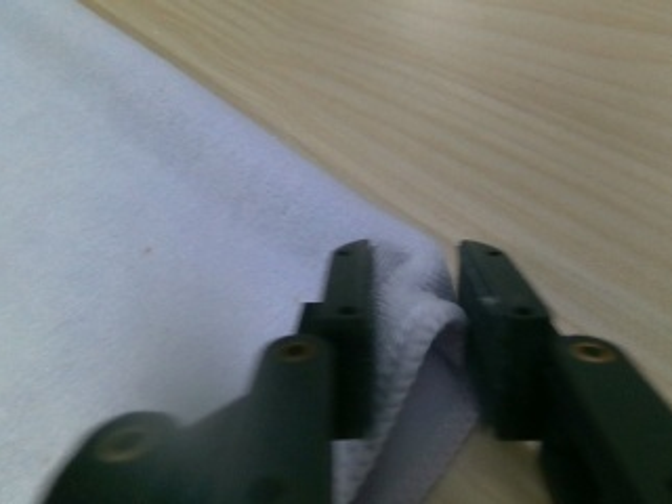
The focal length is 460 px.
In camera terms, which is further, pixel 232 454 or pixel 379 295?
pixel 379 295

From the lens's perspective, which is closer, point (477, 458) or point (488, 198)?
point (477, 458)

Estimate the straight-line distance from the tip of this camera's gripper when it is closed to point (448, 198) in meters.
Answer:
0.029

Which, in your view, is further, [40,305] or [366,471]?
[40,305]

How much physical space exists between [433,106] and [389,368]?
9.4 centimetres

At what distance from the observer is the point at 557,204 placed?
118mm

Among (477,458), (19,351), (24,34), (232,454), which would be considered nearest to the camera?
(232,454)

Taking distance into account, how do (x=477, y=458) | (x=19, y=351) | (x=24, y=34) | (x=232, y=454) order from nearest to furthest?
(x=232, y=454) → (x=477, y=458) → (x=19, y=351) → (x=24, y=34)

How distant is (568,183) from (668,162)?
27 millimetres

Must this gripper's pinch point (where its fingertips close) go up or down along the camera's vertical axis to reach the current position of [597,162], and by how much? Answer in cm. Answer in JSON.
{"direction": "up", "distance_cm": 3.1}

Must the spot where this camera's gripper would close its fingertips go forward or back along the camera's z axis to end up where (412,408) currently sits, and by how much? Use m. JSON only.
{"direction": "back", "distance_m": 0.028}

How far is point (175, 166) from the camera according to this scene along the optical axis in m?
0.141

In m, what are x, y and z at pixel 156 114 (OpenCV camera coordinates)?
(-0.059, -0.046, 0.157)

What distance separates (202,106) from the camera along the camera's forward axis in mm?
152

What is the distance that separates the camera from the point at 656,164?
0.116 metres

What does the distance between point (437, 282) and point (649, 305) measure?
0.179 ft

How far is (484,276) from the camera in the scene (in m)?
0.079

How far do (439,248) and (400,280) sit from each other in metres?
0.027

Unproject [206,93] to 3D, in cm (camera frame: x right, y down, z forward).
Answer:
(-4.5, -5.5, 16.4)

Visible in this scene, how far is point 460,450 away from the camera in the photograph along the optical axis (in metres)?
0.079

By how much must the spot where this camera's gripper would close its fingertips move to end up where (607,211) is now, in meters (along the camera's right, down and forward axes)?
(0.053, -0.017, 0.002)

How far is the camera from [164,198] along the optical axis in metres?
0.135

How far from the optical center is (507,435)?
6.9 centimetres

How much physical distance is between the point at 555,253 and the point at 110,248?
11.8 centimetres

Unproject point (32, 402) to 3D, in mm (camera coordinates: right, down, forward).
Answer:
(-65, 33, 104)

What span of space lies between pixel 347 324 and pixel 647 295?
7.9 cm

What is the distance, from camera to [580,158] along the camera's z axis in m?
0.122
